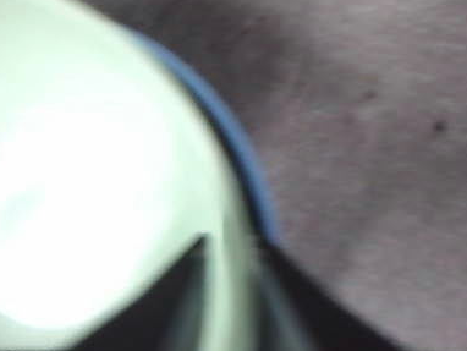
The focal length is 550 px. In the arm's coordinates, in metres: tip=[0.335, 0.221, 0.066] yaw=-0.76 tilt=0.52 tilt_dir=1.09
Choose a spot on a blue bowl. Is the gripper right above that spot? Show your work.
Blue bowl: pixel (247, 180)
Where the gripper would land: (230, 246)
Offset right in the picture ≈ 0.003 m
Offset up in the picture ≈ 0.017 m
Picture right, in the arm's axes = (cos(yaw), sin(yaw)) = (cos(-0.76), sin(-0.76)) = (0.725, -0.689)
Picture up, in the arm's axes = (-sin(yaw), cos(yaw)) = (0.689, 0.725)
Move = offset right × picture right + offset up × picture up = 0.003 × (0.725, -0.689) + 0.017 × (0.689, 0.725) = (0.014, 0.010) m
New position = tip + move = (0.335, 0.221) + (0.014, 0.010) = (0.349, 0.231) m
Distance to move = √(0.014² + 0.010²) = 0.017 m
Lined up (within 0.02 m)? 0.017 < 0.02, so yes
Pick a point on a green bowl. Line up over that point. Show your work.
Green bowl: pixel (14, 190)
Where the gripper would land: (230, 246)
Offset right in the picture ≈ -0.073 m
Offset up in the picture ≈ 0.015 m
Picture right, in the arm's axes = (cos(yaw), sin(yaw)) = (cos(-0.76), sin(-0.76)) = (0.725, -0.689)
Picture up, in the arm's axes = (-sin(yaw), cos(yaw)) = (0.689, 0.725)
Move = offset right × picture right + offset up × picture up = -0.073 × (0.725, -0.689) + 0.015 × (0.689, 0.725) = (-0.043, 0.061) m
New position = tip + move = (0.335, 0.221) + (-0.043, 0.061) = (0.292, 0.282) m
Distance to move = √((-0.043)² + 0.061²) = 0.075 m
Lined up before moving (within 0.02 m)? 0.075 ≥ 0.02, so no
